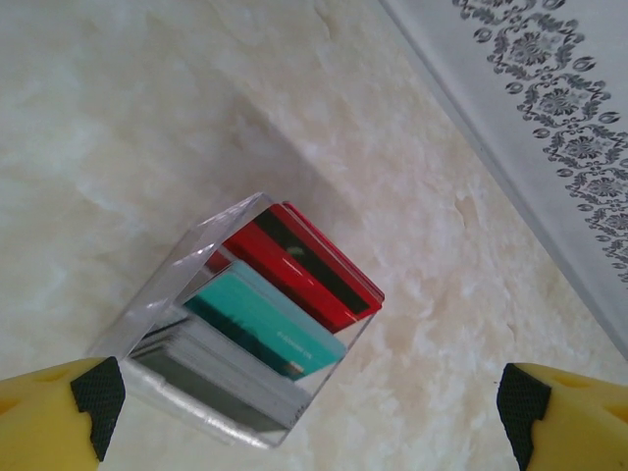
Hey, which is nearer the camera, the spot at (475, 428) or the spot at (57, 109)?
Should be the spot at (57, 109).

Quick one: depth of the credit cards seen at (294, 265)? A rough figure will do.
About 20 cm from the camera.

Range to the spot at (350, 221)? A rough figure will do.
I'd estimate 30 cm.

